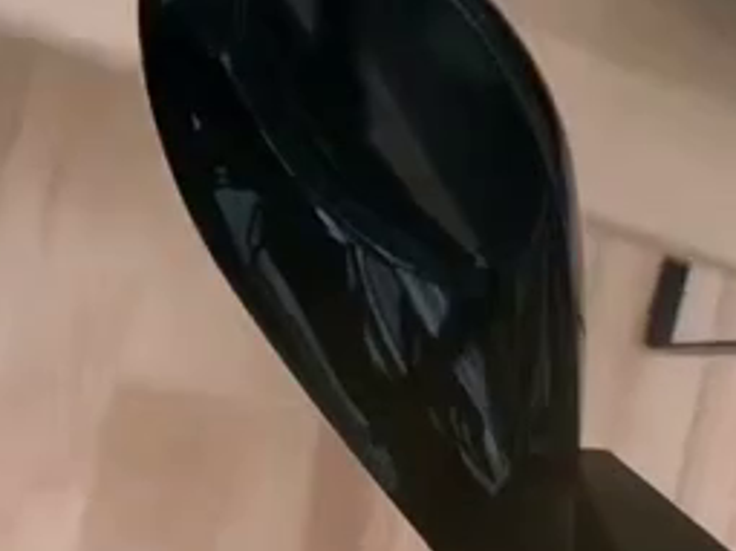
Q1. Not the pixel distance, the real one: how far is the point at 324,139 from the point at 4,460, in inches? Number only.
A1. 8.9

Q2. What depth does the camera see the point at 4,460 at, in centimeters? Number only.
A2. 30.6

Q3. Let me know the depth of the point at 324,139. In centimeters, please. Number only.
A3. 12.4

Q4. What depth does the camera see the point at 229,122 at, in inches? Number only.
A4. 5.0

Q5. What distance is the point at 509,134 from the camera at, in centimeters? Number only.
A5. 11.5

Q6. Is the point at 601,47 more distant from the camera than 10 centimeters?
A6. Yes.

